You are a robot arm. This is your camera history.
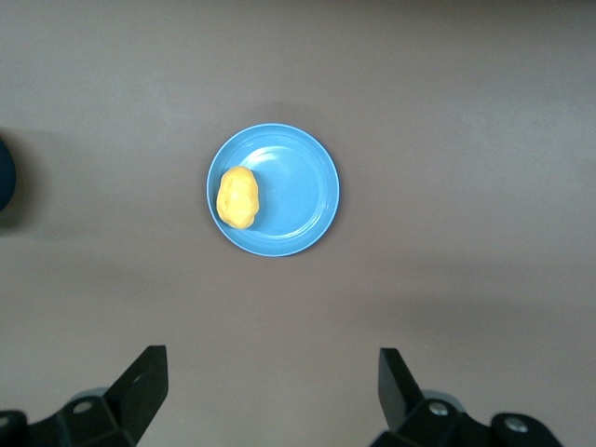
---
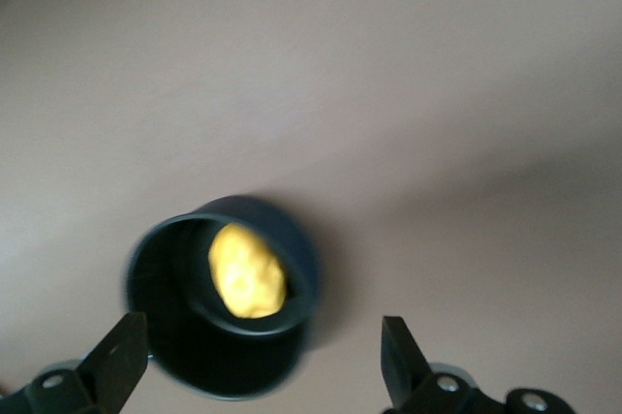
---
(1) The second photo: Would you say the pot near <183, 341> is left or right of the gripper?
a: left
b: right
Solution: a: left
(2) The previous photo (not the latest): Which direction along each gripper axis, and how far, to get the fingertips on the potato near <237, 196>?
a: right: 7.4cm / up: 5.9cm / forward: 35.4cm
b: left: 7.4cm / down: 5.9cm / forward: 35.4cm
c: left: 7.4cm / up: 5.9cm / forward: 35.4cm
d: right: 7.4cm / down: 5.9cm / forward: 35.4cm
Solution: c: left: 7.4cm / up: 5.9cm / forward: 35.4cm
